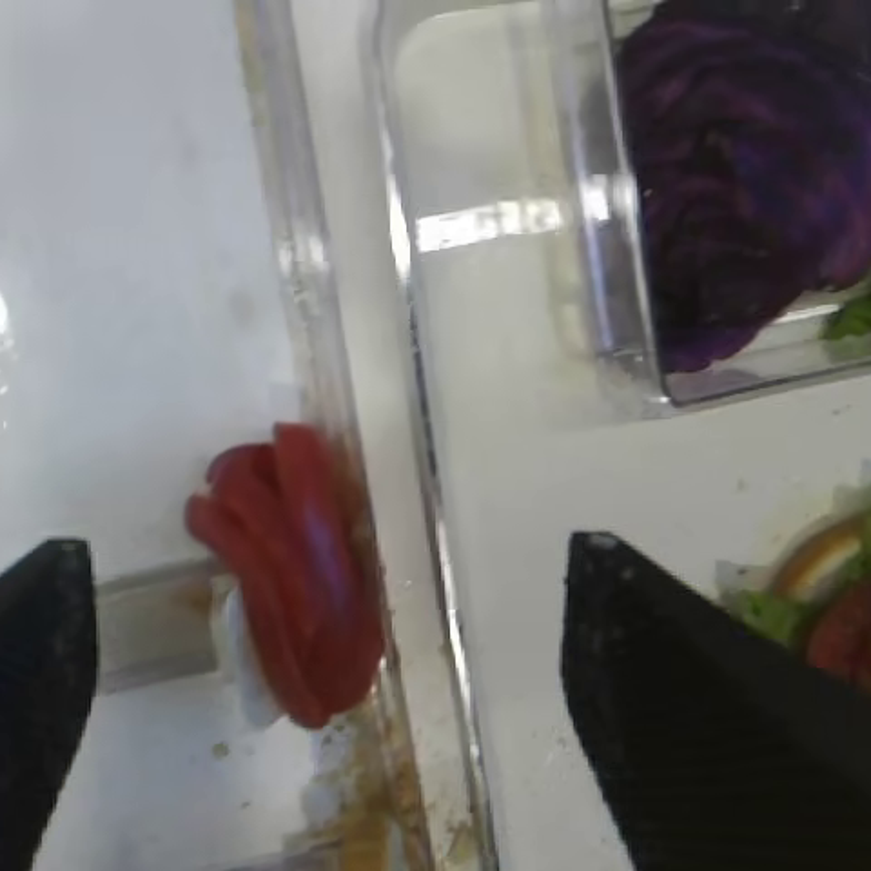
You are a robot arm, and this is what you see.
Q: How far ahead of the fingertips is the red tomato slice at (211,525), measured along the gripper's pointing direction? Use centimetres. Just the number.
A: 11.8
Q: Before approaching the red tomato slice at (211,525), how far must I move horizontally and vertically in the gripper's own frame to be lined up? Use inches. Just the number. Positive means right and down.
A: -1.3, 2.2
